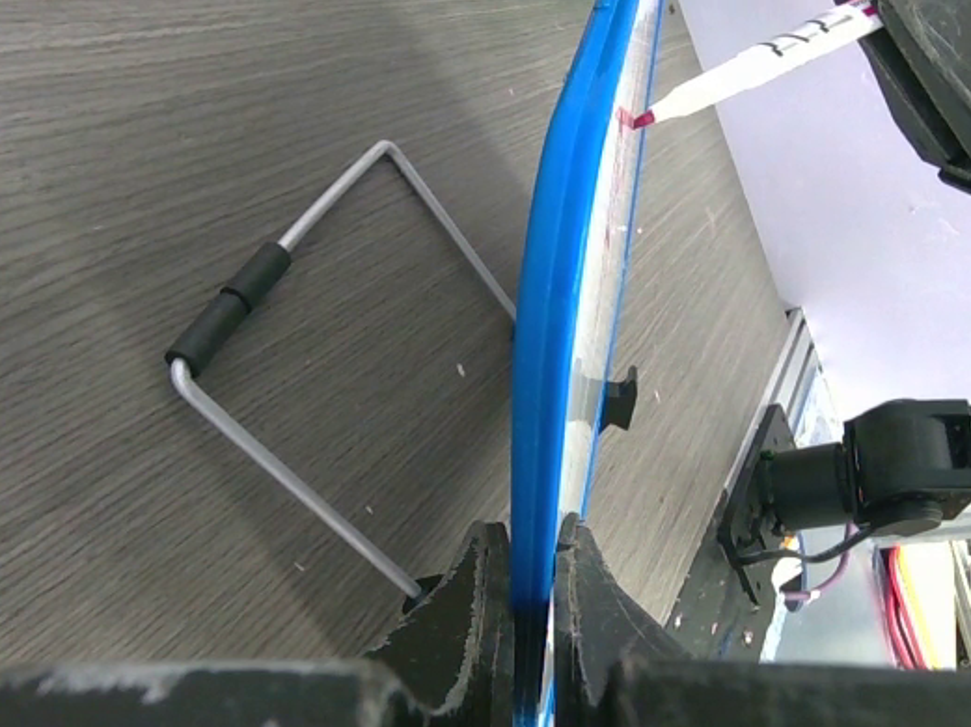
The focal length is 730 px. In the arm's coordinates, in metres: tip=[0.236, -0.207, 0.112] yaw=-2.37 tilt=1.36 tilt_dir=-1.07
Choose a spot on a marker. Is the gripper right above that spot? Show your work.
Marker: pixel (847, 25)
Spot straight below the gripper: (251, 589)
Offset right in the picture ≈ 0.057 m
Offset up in the picture ≈ 0.149 m
Picture right, in the arm's axes = (cos(yaw), sin(yaw)) = (cos(-2.37), sin(-2.37)) = (-0.717, -0.697)
Picture up, in the arm's axes = (-sin(yaw), cos(yaw)) = (0.697, -0.717)
Move = offset right · picture right + offset up · picture up = 0.057 · (-0.717, -0.697) + 0.149 · (0.697, -0.717) = (0.063, -0.147) m
Target = tip + move = (0.236, -0.207) + (0.063, -0.147) = (0.299, -0.354) m
Length of the move = √(0.063² + (-0.147)²) = 0.160 m
Lined up (within 0.02 m)? 0.160 ≥ 0.02, so no
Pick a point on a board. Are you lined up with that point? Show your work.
Board: pixel (589, 166)
Spot straight below the gripper: (251, 589)
Offset right in the picture ≈ -0.051 m (as if seen from straight overhead; perspective puts the point's pixel right of the landing spot)
Offset up in the picture ≈ 0.032 m
Picture right, in the arm's axes = (cos(yaw), sin(yaw)) = (cos(-2.37), sin(-2.37)) = (-0.717, -0.697)
Picture up, in the arm's axes = (-sin(yaw), cos(yaw)) = (0.697, -0.717)
Move = offset right · picture right + offset up · picture up = -0.051 · (-0.717, -0.697) + 0.032 · (0.697, -0.717) = (0.059, 0.013) m
Target = tip + move = (0.236, -0.207) + (0.059, 0.013) = (0.295, -0.194) m
Length of the move = √(0.059² + 0.013²) = 0.060 m
Lined up (within 0.02 m)? 0.060 ≥ 0.02, so no
